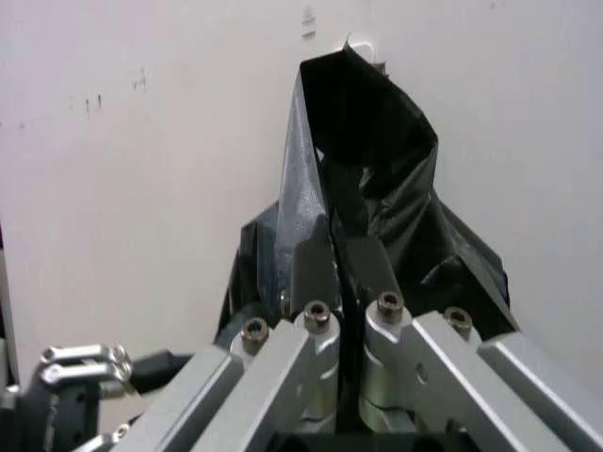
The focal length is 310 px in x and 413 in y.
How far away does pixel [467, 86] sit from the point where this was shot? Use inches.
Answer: Roughly 12.8 inches.
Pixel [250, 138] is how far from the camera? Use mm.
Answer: Estimated at 436 millimeters.
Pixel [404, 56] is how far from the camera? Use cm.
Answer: It's 34.9 centimeters away.
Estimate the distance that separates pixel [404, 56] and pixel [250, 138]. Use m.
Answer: It comes to 0.216 meters.
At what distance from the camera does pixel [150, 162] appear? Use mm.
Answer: 517 millimeters or so.
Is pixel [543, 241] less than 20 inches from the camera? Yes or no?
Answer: Yes.
